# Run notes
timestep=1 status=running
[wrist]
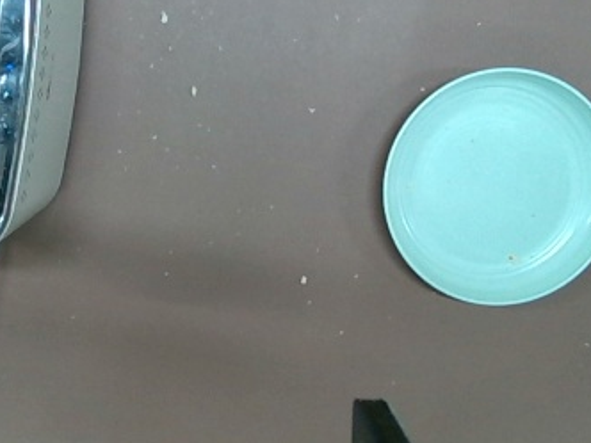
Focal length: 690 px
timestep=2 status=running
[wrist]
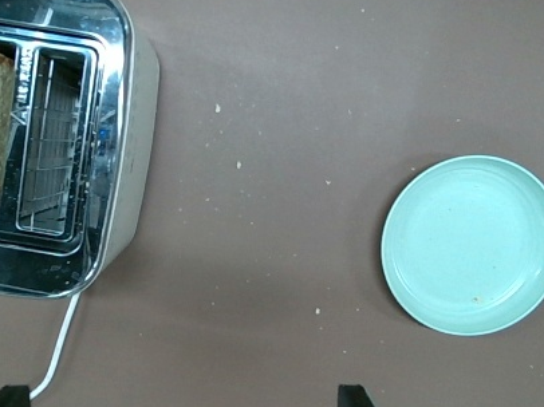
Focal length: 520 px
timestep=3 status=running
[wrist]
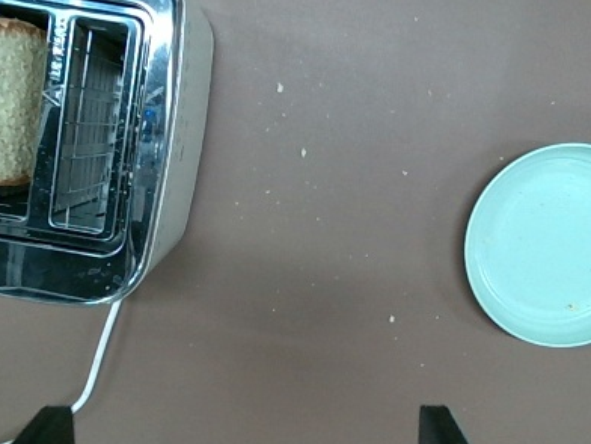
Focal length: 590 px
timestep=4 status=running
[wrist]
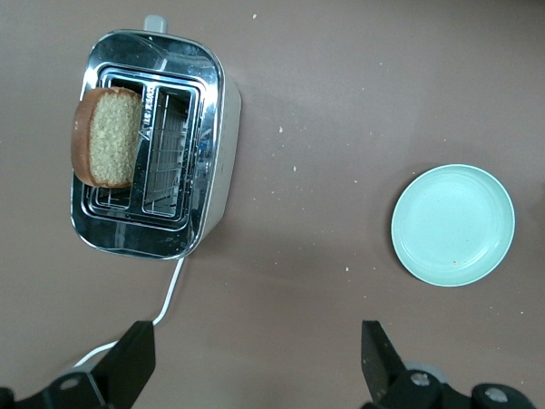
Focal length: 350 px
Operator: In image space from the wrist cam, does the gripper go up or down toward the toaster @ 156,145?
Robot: Up
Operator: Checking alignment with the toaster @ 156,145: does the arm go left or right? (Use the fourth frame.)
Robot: Left
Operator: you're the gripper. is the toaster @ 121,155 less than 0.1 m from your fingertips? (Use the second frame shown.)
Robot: No
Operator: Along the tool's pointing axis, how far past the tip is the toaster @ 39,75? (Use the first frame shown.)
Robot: Approx. 0.273 m
